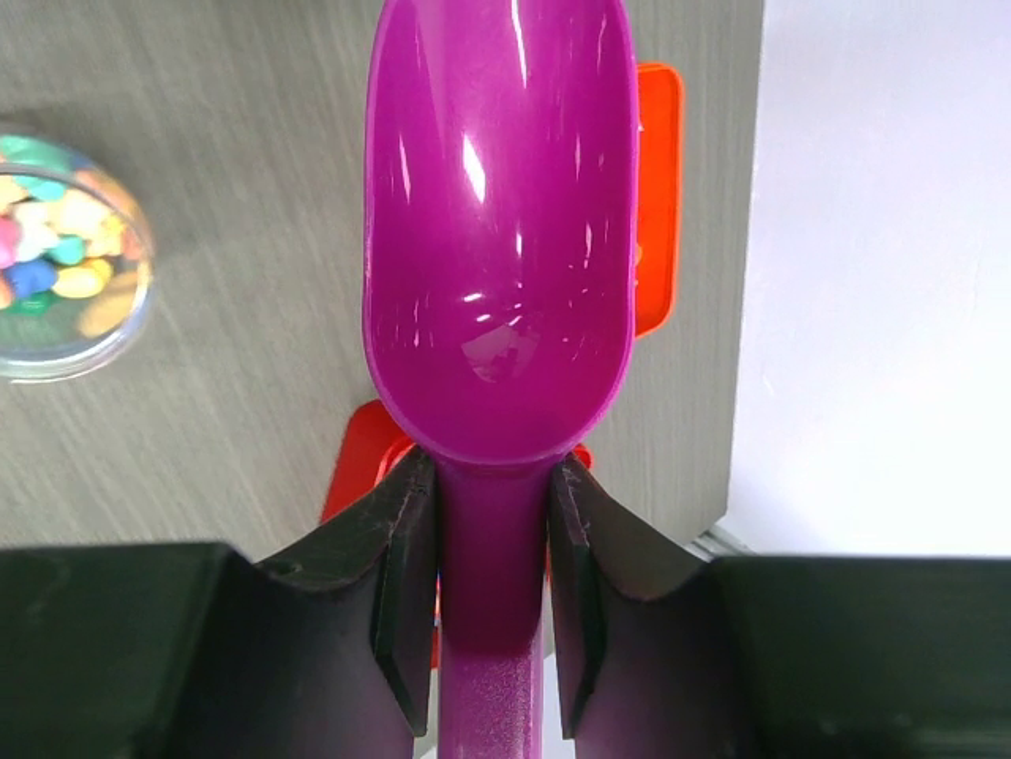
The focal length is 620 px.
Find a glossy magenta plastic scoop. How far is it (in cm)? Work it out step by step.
Position in the image: (503, 117)
Edge pixels: (374, 377), (620, 380)
Apparent size = sqrt((620 - 374)^2 + (380 - 377)^2) = 246 px
Real size ≈ 5.0 cm
Distance = focal length * real size / apparent size = 620 * 5.0 / 246 = 12.6 cm
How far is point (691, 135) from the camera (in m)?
0.503
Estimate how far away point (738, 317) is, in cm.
64.4
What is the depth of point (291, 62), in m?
0.307
